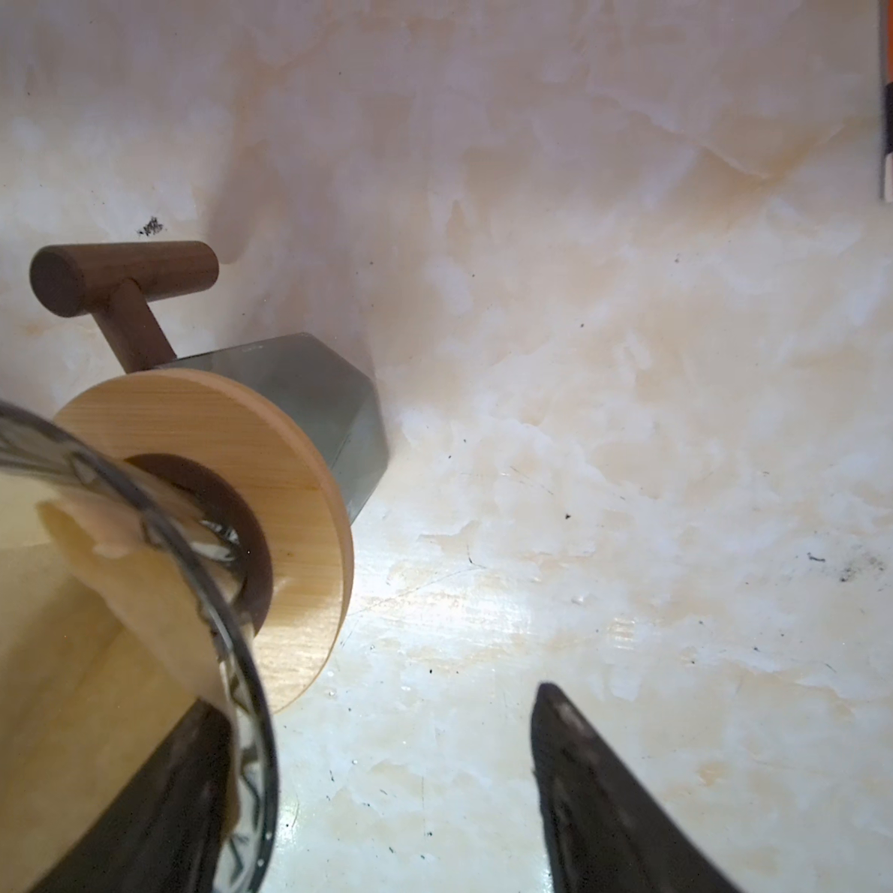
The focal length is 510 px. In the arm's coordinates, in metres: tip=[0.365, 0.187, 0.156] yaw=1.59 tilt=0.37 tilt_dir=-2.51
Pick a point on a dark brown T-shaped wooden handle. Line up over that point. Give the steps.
Dark brown T-shaped wooden handle: pixel (100, 279)
Spot straight below the gripper: (440, 490)
Offset right in the picture: about -0.098 m
Offset up in the picture: about 0.082 m
Picture right, in the arm's axes = (cos(yaw), sin(yaw)) = (cos(1.59), sin(1.59)) = (-0.019, 1.000)
Picture up, in the arm's axes = (-sin(yaw), cos(yaw)) = (-1.000, -0.019)
Move = offset right * picture right + offset up * picture up = -0.098 * (-0.019, 1.000) + 0.082 * (-1.000, -0.019) = (-0.080, -0.100) m
Goal = tip + move = (0.365, 0.187) + (-0.080, -0.100) = (0.285, 0.087) m
Distance to move = sqrt((-0.080)^2 + (-0.100)^2) = 0.128 m
Already lined up (within 0.02 m)? 0.128 >= 0.02, so no
